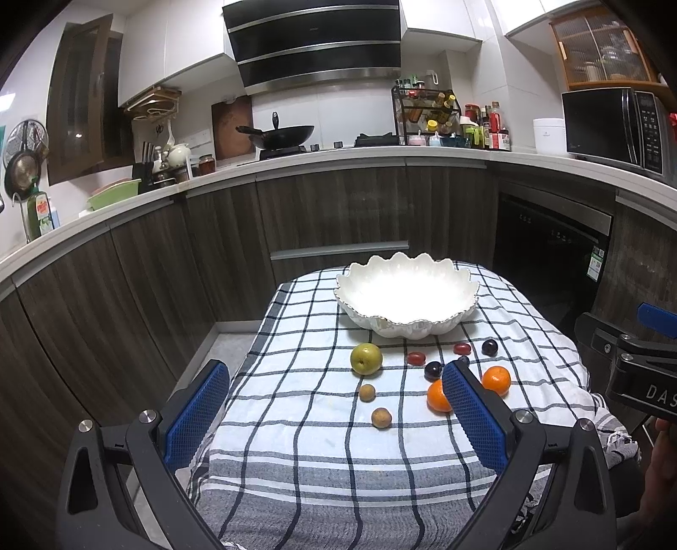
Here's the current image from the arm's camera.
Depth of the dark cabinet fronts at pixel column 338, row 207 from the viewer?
97.7 centimetres
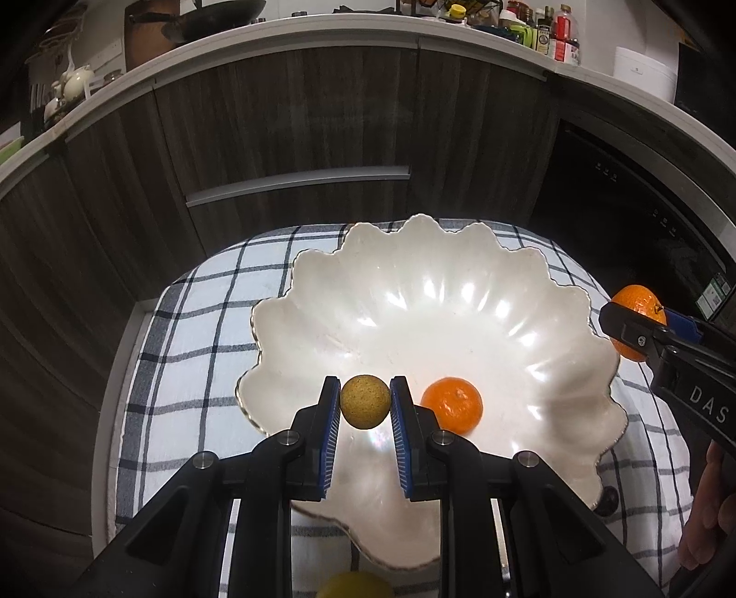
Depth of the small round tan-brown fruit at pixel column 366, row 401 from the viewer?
10.7 centimetres
